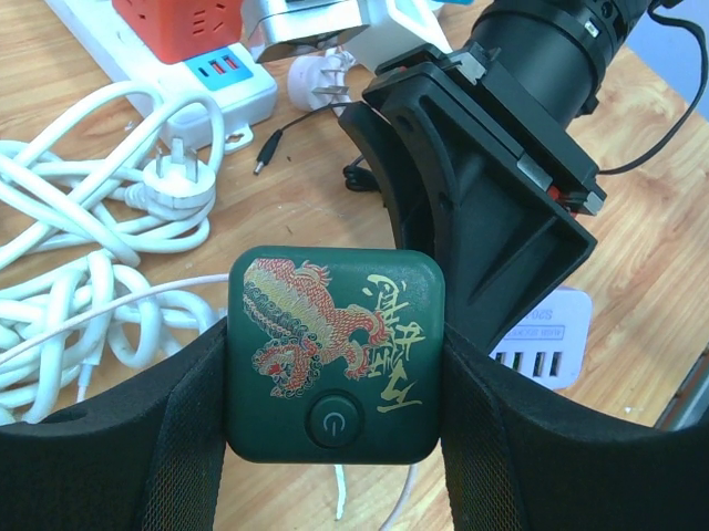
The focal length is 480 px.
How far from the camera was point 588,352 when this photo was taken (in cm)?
32.6

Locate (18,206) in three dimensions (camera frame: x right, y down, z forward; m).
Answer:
(-0.146, -0.026, 0.201)

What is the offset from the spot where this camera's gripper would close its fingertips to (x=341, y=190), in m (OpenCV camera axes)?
(-0.003, -0.070, 0.173)

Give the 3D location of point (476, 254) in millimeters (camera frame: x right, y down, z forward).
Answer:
(48, -4, 190)

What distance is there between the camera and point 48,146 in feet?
0.748

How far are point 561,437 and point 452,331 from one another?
6.7 centimetres

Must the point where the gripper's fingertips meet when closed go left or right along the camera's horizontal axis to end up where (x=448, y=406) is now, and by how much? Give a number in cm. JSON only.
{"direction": "right", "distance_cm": 2.9}

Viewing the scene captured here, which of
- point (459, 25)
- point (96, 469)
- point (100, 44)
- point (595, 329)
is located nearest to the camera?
point (96, 469)

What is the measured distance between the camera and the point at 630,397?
32.1cm

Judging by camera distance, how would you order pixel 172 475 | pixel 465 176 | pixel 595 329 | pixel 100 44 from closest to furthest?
pixel 172 475, pixel 465 176, pixel 100 44, pixel 595 329

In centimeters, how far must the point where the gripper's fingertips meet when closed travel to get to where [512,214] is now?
8.9

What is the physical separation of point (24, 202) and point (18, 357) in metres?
0.067

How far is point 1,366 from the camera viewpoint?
18.5 centimetres

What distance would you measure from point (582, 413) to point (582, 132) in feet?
1.384

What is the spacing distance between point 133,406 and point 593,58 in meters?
0.200

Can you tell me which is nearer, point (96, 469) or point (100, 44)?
point (96, 469)

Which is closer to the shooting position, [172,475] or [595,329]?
[172,475]

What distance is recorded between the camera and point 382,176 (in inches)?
8.66

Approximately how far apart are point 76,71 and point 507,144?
0.277m

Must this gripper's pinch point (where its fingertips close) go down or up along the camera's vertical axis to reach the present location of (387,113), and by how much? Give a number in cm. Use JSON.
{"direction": "up", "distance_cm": 7.3}

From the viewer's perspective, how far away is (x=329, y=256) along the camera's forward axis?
0.122 m

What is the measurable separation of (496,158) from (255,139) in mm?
194

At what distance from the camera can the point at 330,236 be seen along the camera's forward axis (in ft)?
0.995

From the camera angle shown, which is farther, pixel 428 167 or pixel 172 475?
pixel 428 167

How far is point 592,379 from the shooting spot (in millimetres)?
316

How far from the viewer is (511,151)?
6.76 inches

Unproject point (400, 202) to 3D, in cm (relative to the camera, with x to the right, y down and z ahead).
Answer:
(2.1, -2.9, 22.1)
